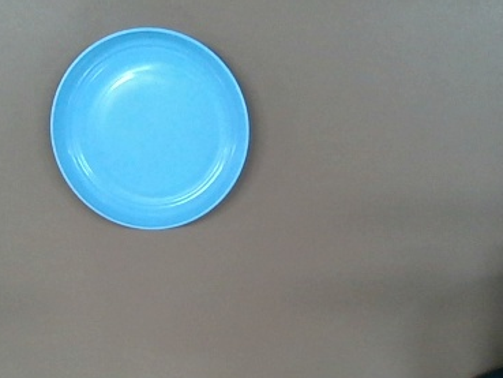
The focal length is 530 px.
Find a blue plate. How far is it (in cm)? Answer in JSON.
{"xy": [149, 115], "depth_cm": 53.7}
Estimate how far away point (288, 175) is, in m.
0.555
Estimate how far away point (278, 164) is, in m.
0.552
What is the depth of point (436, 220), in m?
0.562
